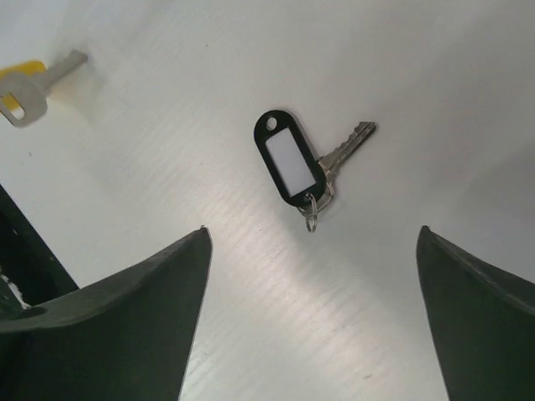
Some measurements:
Question: Looking at this frame, how far are the fingertips from the yellow-tagged key at (x=33, y=66)?
Answer: Around 18.5 cm

Question: distance left right from fingers to the black-tagged key at (x=298, y=177)?
Answer: 0.7 cm to the left

Question: How far should the end effector advance along its axis to be level with the black-tagged key at (x=298, y=177)?
Answer: Around 4.1 cm

